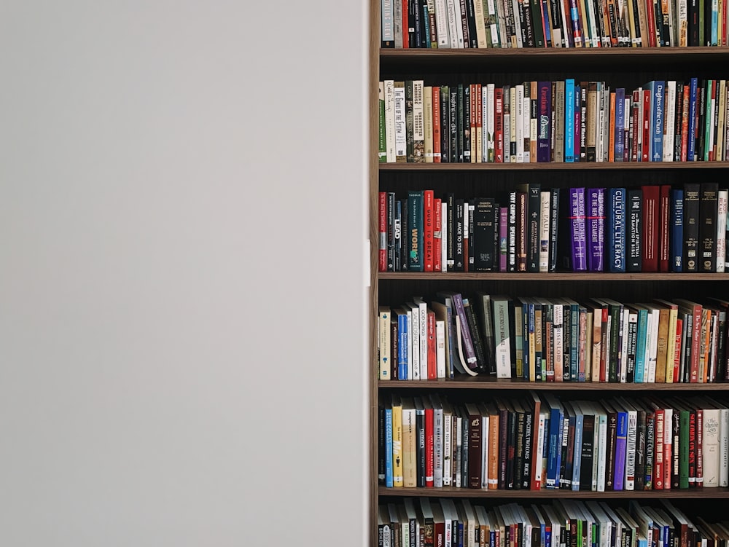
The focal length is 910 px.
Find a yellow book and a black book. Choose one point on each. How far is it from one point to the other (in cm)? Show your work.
Yellow book: pixel (396, 441), depth ≈ 242.0 cm
Black book: pixel (519, 446), depth ≈ 241.5 cm
Offset across the image ≈ 32.3 cm
Depth offset = 242.0 − 241.5 = 0.5 cm
Distance = √(offset across the image² + depth offset²) = √(32.3² + 0.5²) = 32.3 cm
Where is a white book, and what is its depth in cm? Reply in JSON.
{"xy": [423, 336], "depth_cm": 240.7}
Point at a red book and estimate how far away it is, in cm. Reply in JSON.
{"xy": [650, 227], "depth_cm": 236.1}
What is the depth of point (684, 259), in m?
2.350
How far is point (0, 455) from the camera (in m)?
0.834
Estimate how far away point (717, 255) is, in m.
2.339
